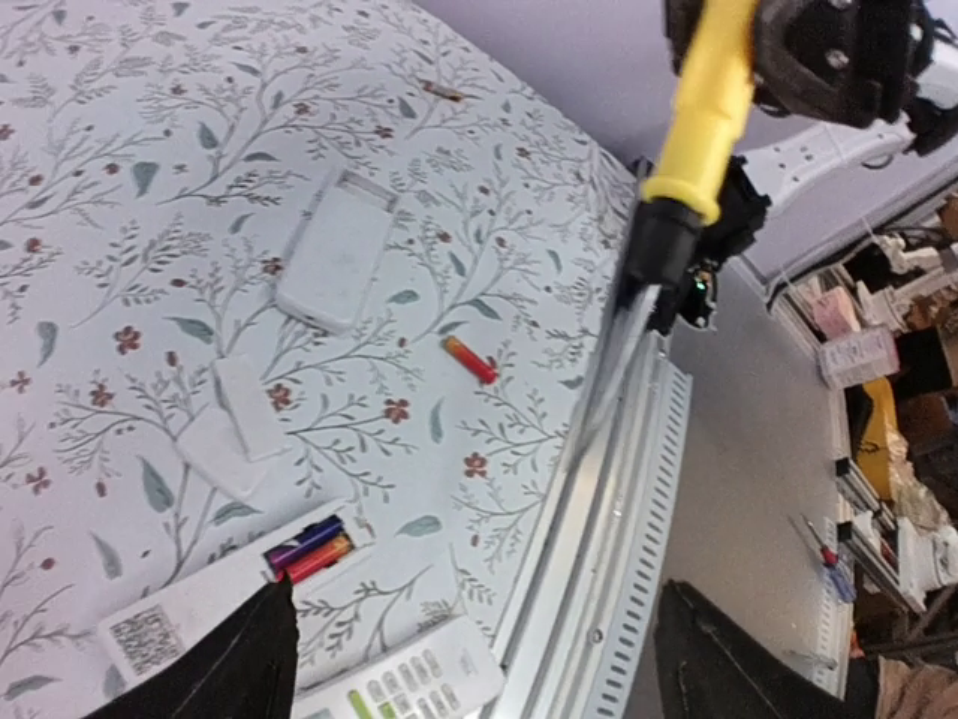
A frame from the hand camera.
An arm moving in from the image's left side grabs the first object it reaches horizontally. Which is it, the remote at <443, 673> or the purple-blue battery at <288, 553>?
the purple-blue battery
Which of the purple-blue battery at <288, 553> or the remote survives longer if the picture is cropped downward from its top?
the remote
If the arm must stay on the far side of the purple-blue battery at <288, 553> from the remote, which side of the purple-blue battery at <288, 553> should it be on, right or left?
left
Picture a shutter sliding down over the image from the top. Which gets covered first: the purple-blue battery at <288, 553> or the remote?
the purple-blue battery
